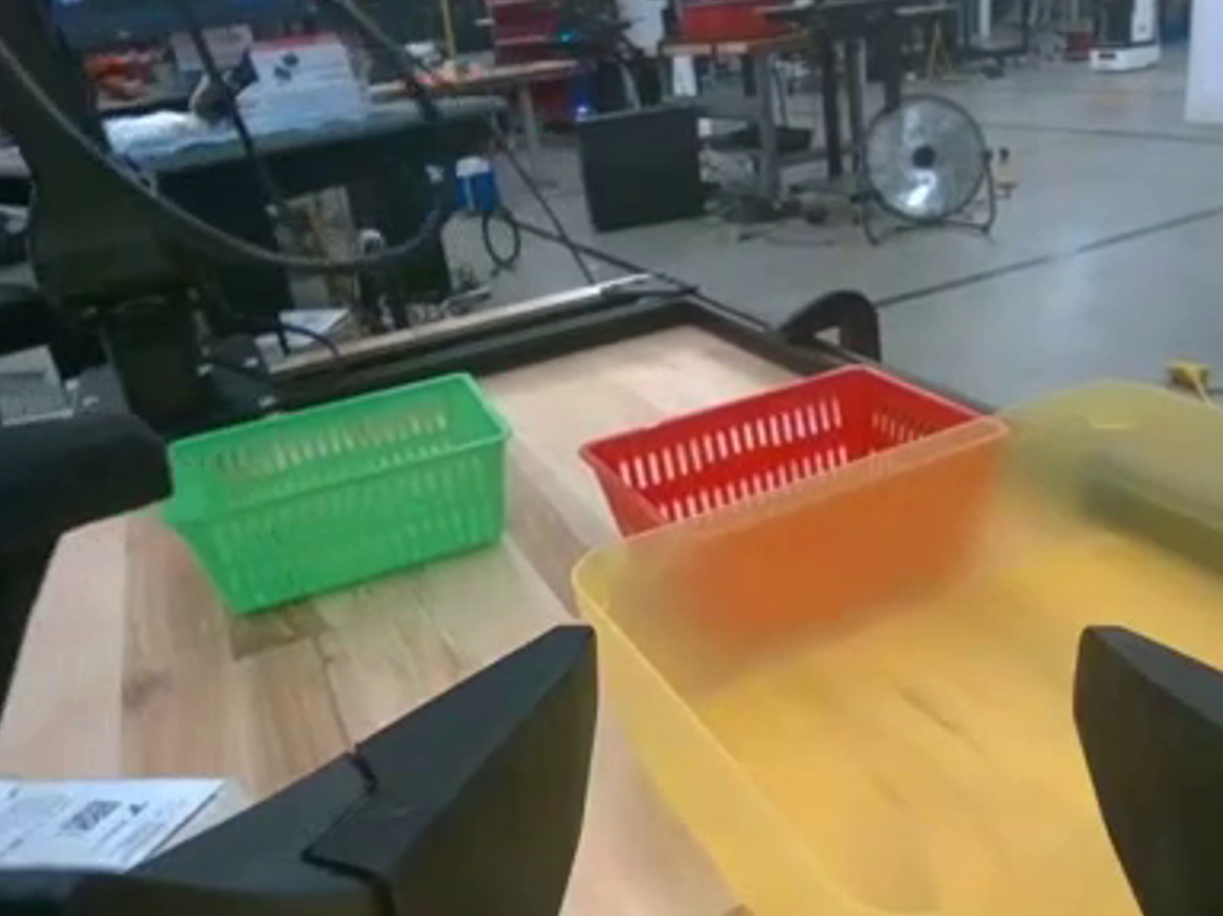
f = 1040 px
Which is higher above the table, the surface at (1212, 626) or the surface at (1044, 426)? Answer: the surface at (1044, 426)
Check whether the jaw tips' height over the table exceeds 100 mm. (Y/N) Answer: Y
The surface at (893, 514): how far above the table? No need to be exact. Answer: 41 mm
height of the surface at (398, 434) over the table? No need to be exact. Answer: 28 mm
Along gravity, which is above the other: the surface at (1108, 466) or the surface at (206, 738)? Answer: the surface at (1108, 466)
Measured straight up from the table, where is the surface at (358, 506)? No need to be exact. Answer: 37 mm
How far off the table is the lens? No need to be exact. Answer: 238 mm
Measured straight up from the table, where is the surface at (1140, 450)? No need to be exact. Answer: 41 mm
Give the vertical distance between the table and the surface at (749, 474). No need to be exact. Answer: 21 mm
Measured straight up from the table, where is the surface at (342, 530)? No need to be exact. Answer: 28 mm
